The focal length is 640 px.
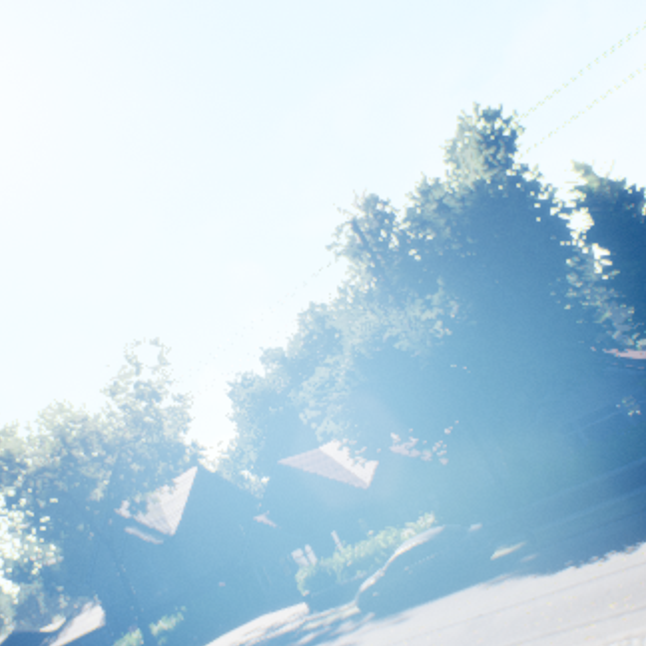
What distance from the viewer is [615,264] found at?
78.1ft

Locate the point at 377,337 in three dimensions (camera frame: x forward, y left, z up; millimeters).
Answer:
(25815, -2053, -732)

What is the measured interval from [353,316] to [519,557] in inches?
427

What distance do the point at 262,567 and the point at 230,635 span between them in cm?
667

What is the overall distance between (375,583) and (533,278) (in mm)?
12542

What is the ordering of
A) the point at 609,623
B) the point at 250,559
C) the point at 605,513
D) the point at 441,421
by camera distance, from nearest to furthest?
the point at 609,623 < the point at 605,513 < the point at 441,421 < the point at 250,559

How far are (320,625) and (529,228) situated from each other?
51.5ft

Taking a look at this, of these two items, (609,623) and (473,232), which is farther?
(473,232)

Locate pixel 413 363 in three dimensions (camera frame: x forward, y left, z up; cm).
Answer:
(2521, -339, -172)

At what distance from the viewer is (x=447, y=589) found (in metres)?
19.5

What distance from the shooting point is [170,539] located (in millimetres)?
43198

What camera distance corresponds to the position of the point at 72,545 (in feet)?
246

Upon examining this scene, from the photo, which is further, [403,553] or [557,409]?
[557,409]

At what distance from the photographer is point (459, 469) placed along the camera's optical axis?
34180mm

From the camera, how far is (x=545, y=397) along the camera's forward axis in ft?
101

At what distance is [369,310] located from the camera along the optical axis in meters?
28.1

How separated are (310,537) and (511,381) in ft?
68.3

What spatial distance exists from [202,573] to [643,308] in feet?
110

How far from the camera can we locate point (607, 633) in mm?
10409

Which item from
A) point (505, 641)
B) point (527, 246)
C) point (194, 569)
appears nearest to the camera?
point (505, 641)

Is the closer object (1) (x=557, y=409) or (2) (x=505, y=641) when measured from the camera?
(2) (x=505, y=641)

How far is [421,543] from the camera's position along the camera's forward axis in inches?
794

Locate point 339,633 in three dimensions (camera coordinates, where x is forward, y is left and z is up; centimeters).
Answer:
(2038, -49, -1027)
